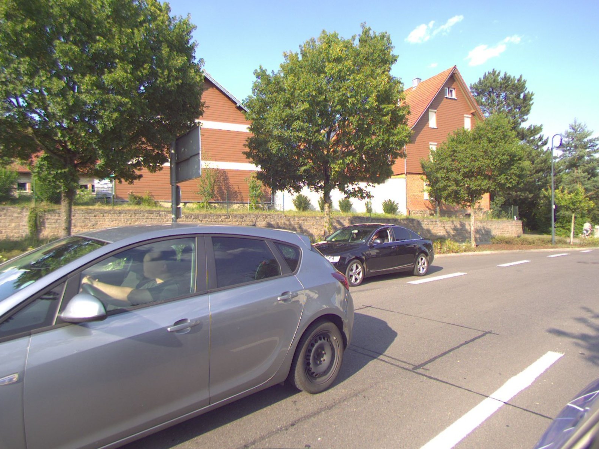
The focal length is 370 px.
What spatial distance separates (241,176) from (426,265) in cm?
1661

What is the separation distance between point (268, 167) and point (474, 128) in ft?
39.3

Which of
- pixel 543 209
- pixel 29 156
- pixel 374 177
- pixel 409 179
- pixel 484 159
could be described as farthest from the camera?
pixel 543 209

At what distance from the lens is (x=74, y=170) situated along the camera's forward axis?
10.7 metres

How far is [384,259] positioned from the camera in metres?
9.50

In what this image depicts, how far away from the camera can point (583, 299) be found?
7515mm

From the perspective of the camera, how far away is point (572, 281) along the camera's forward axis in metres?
9.84

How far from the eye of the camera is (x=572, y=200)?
25.0 metres

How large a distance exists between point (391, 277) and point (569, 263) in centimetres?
848

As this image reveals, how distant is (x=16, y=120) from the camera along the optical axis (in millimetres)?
9133

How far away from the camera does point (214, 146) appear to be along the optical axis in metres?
24.2

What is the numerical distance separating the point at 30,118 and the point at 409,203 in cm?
2701

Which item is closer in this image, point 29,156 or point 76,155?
point 76,155

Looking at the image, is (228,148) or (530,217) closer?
(228,148)

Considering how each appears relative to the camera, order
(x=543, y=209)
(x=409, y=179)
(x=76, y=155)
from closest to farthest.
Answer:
1. (x=76, y=155)
2. (x=409, y=179)
3. (x=543, y=209)

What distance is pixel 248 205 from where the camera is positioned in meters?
24.7

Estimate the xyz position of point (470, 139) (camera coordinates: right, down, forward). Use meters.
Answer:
(9.24, -4.44, 20.59)

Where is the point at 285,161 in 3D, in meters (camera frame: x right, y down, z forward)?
(-0.54, -2.27, 13.79)

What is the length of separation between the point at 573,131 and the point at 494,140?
1092 inches

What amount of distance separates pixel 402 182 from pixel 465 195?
1007 centimetres

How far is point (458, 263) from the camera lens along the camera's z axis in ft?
44.9

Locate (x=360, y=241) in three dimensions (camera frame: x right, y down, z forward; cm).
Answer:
(152, 41, 943)

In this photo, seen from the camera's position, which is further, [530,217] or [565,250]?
[530,217]
